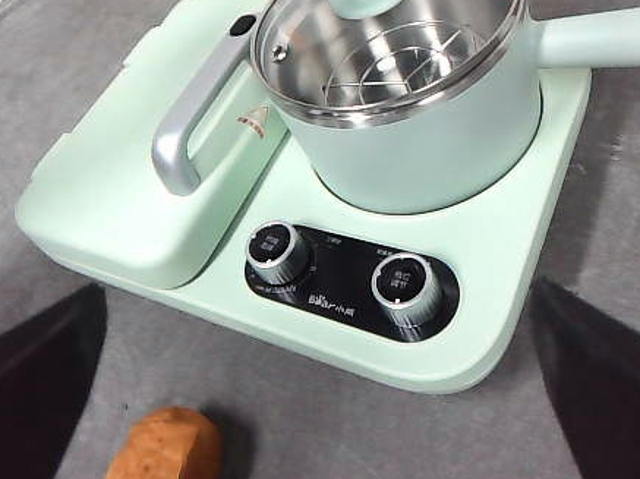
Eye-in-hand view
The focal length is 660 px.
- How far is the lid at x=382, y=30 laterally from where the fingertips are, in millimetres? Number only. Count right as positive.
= 36
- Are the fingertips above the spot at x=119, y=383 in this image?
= yes
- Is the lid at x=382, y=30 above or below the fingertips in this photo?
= above
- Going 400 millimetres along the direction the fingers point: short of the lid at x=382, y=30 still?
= no
